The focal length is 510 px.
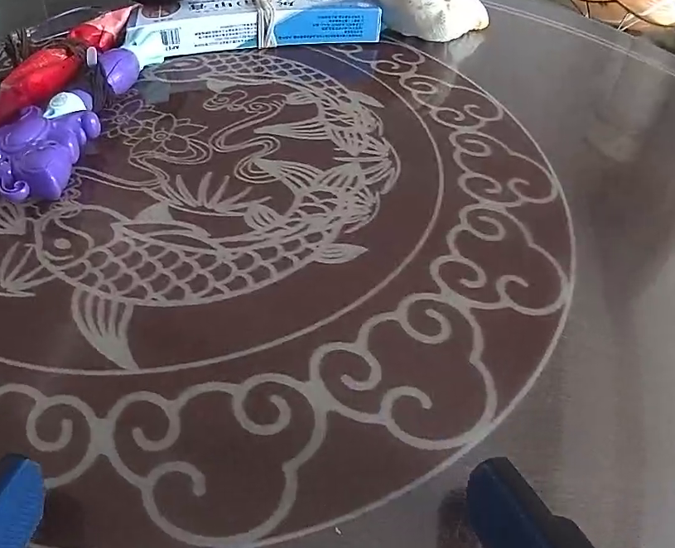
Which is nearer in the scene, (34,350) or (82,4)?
(34,350)

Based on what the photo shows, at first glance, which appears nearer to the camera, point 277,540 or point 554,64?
point 277,540

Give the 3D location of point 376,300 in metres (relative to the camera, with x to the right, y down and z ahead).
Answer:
(0.012, 0.008, 0.152)

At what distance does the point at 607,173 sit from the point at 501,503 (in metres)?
0.184

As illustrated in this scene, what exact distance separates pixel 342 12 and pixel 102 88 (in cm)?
13.7

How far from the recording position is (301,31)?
25.8 cm

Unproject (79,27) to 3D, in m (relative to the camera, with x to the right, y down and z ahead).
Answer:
(-0.129, -0.135, 0.222)

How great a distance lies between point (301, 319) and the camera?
0.144 m

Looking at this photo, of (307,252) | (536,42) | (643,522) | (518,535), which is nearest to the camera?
(518,535)

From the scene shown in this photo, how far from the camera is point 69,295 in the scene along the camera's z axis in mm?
141

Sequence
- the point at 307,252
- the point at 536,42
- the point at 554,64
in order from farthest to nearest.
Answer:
1. the point at 536,42
2. the point at 554,64
3. the point at 307,252

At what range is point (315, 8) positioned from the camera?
252mm

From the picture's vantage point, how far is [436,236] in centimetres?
17.3

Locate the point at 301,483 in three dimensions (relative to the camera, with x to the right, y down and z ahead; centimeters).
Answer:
(-0.8, 4.9, 11.3)

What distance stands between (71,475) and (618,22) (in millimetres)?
1896

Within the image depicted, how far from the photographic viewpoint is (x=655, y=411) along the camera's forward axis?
136 millimetres

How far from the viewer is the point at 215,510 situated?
0.106 m

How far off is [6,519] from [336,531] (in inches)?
2.86

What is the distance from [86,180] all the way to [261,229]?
75mm

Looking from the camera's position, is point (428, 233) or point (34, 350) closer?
point (34, 350)

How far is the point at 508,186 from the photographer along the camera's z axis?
0.199 m

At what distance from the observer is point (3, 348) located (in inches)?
4.92

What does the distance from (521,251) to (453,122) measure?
3.20 inches
